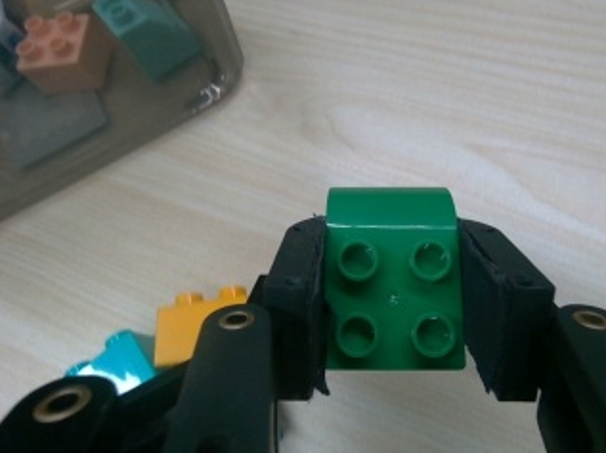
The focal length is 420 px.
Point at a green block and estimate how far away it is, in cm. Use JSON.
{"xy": [392, 295], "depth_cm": 9.4}
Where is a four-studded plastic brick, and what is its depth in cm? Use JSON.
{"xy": [64, 48], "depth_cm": 14.4}
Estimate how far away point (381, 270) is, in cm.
9.5
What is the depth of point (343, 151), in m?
0.19
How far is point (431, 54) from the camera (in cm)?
20.8
